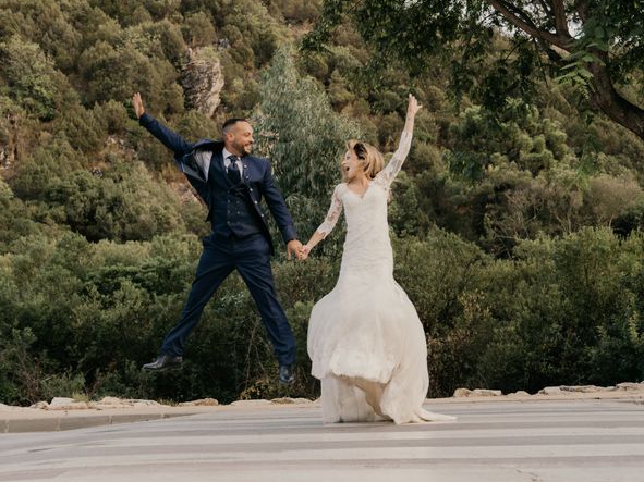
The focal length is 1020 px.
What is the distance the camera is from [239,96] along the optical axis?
7349 centimetres

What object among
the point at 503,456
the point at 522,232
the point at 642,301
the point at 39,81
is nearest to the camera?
the point at 503,456

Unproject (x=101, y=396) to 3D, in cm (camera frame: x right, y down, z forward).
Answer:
(-373, 264, 1727)

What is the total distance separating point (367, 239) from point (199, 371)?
400 inches

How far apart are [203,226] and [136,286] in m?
35.1

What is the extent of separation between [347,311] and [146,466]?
2611 mm

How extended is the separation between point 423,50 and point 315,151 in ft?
66.0

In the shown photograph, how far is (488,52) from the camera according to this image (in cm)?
2030

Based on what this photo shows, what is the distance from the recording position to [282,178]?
127ft

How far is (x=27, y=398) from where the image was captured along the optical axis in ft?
57.1

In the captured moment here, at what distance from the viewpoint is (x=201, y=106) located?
72.5 m

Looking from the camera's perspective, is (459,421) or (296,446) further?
(459,421)

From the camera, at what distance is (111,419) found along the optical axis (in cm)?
1180

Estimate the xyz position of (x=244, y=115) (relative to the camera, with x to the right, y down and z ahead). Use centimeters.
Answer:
(-521, -844, 6855)

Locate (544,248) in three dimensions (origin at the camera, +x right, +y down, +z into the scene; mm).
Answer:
(4942, 170, 22581)

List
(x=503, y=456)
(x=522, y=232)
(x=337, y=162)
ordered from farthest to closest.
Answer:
(x=522, y=232)
(x=337, y=162)
(x=503, y=456)

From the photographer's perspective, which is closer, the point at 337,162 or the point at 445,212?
the point at 337,162

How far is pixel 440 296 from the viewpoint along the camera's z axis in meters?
18.7

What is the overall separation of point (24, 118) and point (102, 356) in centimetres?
4969

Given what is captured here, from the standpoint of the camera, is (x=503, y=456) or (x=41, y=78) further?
(x=41, y=78)

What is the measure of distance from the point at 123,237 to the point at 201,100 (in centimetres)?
1948

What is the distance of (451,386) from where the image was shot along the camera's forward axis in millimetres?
17966

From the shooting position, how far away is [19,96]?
6561 cm
